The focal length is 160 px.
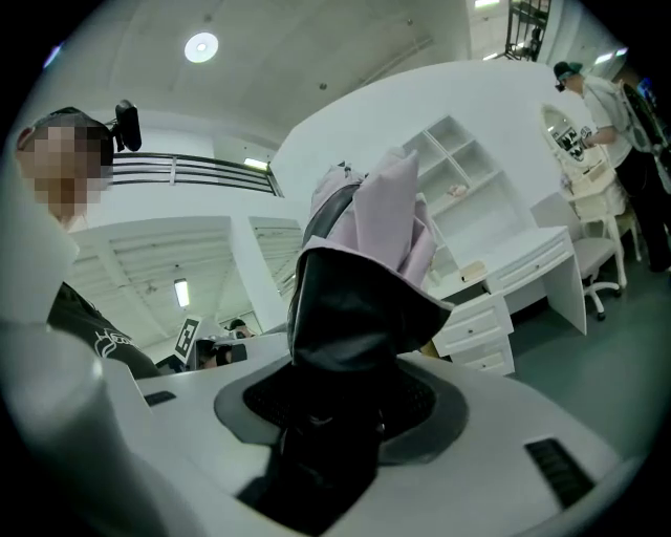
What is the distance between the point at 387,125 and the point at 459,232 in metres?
1.389

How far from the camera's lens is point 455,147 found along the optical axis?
1066 mm

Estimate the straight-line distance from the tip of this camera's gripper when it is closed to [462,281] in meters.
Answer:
1.114

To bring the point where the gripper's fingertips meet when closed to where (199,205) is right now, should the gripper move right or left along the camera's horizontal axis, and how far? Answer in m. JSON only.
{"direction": "left", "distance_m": 1.438}

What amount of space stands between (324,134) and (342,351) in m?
2.564

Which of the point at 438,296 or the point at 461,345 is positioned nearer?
the point at 461,345

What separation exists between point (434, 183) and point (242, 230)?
2.038 m

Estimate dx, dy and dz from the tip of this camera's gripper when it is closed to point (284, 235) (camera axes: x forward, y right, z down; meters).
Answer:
(2.706, -0.964, -0.668)

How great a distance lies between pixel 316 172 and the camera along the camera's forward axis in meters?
1.993

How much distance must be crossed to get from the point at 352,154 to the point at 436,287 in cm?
172.1

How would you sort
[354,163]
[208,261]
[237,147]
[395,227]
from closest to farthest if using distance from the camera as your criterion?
[395,227] → [354,163] → [208,261] → [237,147]

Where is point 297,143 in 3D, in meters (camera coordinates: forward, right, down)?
(2.080, -0.631, -1.989)

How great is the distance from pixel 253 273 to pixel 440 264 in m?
1.834

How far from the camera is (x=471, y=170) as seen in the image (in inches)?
41.59

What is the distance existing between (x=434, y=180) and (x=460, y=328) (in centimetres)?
134.2

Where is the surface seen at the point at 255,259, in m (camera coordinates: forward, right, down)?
(1.530, -0.847, -0.094)

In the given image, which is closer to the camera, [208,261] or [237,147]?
[208,261]

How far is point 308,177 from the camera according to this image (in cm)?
207.8

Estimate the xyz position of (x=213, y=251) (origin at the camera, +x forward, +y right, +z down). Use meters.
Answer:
(2.097, -1.933, -0.274)

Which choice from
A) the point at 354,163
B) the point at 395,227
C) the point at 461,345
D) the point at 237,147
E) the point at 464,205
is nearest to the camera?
the point at 395,227

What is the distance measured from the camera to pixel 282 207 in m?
2.195

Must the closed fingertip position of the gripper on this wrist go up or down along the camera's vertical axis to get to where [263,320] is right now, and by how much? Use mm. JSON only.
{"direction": "down", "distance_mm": 438}

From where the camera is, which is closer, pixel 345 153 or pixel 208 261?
pixel 345 153

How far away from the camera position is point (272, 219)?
2003 mm

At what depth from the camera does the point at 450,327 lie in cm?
69.2

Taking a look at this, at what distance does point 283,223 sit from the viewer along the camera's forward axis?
87.76 inches

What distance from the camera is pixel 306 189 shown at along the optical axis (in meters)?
2.135
